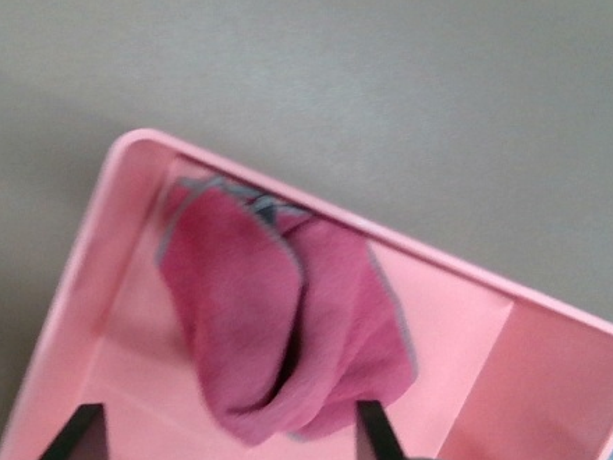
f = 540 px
Question: Compared with point 280,77, is point 145,159 closer to the camera?
Answer: Yes

Question: From this vantage point, how far off is point 365,279? Reply in plain English.
Answer: Measured from the camera, point 365,279 is 31.1 centimetres away.

Question: Tell me the distance between the camera and point 103,106. Reply in plain English.
Answer: Seen from the camera, point 103,106 lies at a depth of 29.3 centimetres.

